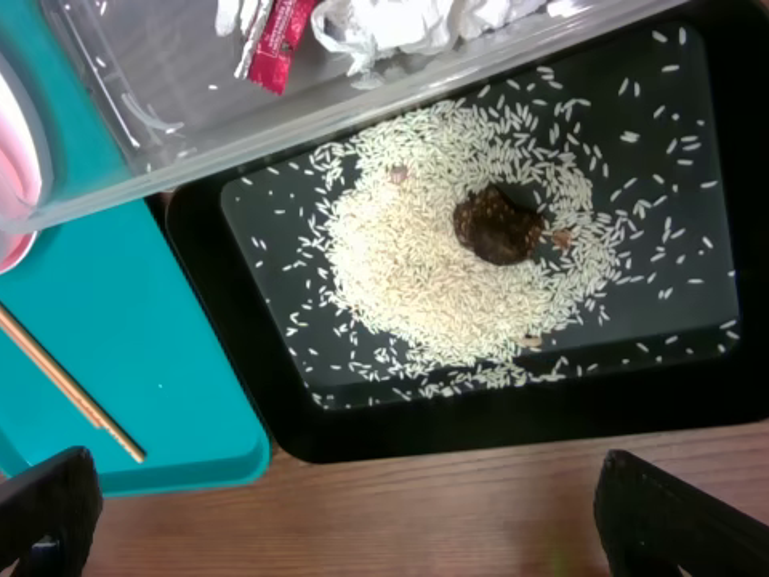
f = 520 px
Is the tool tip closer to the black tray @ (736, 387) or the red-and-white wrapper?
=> the red-and-white wrapper
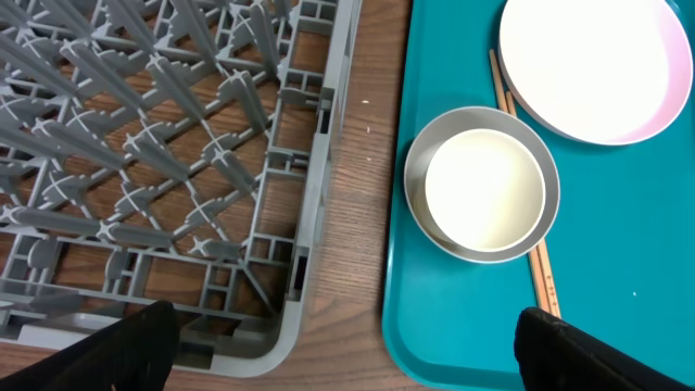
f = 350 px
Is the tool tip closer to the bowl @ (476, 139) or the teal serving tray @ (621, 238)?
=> the bowl
